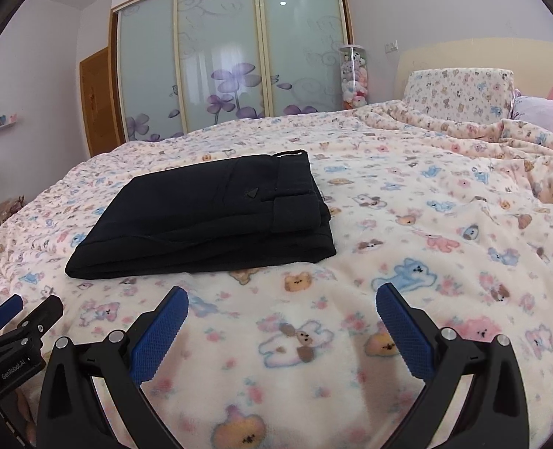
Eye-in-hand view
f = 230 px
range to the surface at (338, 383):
0.090m.
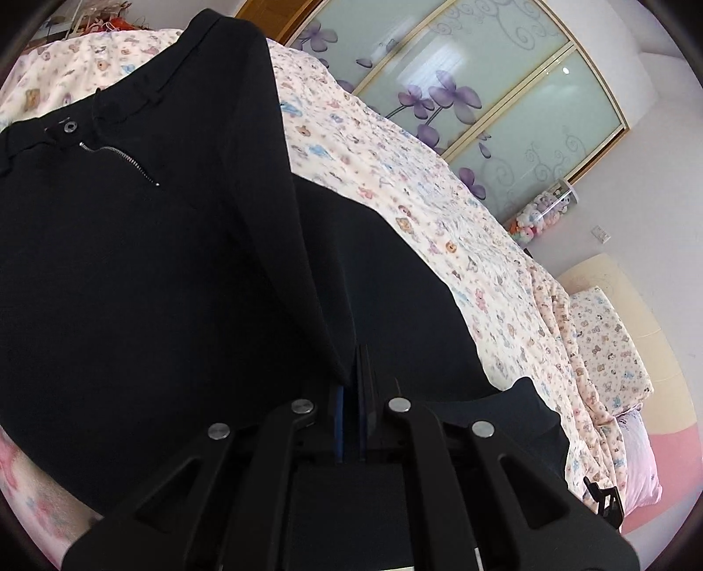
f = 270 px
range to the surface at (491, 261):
0.679m.
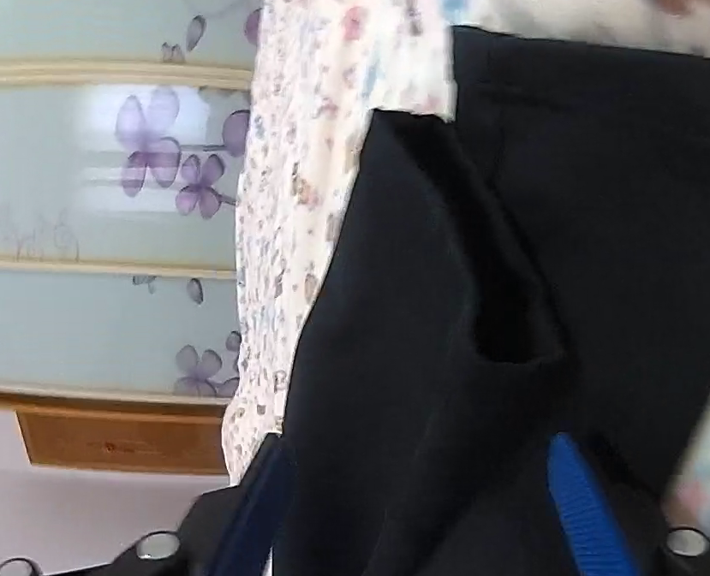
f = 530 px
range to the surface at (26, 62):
1.763m.
